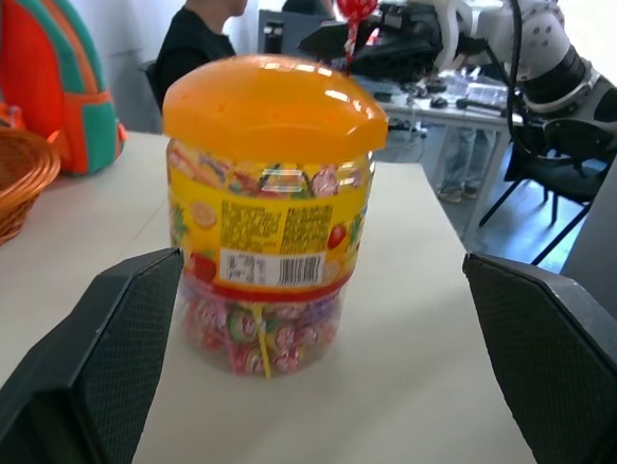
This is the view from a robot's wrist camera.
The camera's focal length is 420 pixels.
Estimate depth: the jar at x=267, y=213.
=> 9.1 inches.
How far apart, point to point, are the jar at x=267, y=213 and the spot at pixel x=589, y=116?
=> 13.7 inches.
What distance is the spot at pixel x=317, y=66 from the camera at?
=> 9.8 inches.
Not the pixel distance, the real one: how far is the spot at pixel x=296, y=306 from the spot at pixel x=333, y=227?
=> 2.3 inches.
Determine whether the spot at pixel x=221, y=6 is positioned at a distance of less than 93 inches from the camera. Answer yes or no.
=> Yes.
